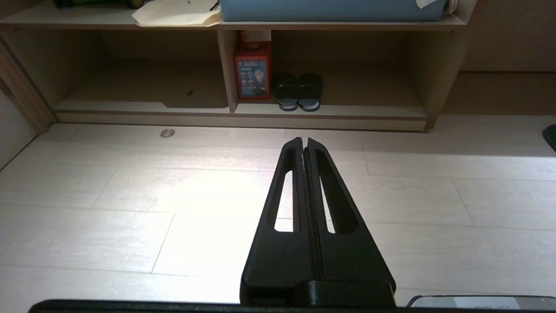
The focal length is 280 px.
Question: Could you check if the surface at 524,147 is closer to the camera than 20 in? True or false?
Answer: False

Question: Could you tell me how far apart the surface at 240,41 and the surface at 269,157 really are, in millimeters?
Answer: 515 mm

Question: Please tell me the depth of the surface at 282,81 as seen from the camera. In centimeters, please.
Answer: 125.0 cm

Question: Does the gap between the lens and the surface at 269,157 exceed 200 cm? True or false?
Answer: False

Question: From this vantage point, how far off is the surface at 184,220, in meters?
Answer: 0.879 m

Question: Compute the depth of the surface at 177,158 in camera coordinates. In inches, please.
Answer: 42.5 in

